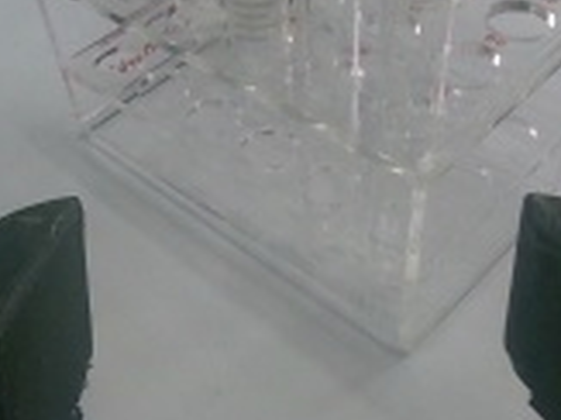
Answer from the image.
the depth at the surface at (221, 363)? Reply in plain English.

Estimated at 8.5 inches.

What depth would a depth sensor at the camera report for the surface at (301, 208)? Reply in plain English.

It's 8.5 inches away.

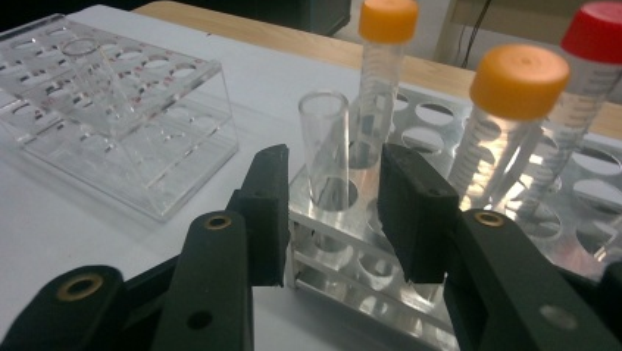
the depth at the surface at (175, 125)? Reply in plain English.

Estimated at 8.9 inches.

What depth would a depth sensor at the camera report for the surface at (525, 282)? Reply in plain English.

It's 2.0 inches away.

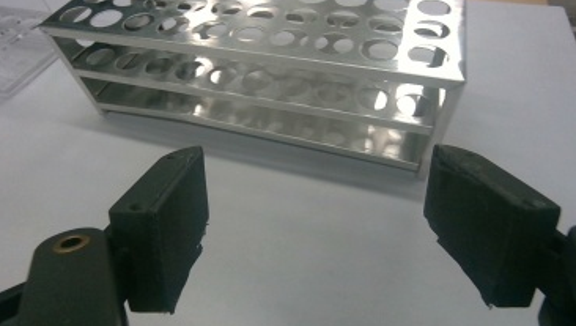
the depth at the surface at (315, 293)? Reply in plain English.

Estimated at 6.7 inches.

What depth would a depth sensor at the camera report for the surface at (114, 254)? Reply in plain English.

It's 2.7 inches away.

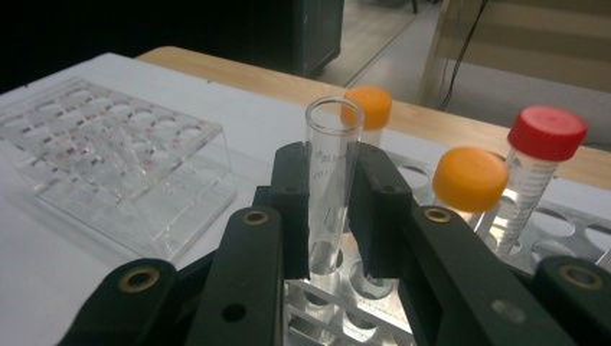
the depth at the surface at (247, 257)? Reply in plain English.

Estimated at 2.4 inches.

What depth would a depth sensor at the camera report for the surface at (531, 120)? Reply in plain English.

It's 4.3 inches away.

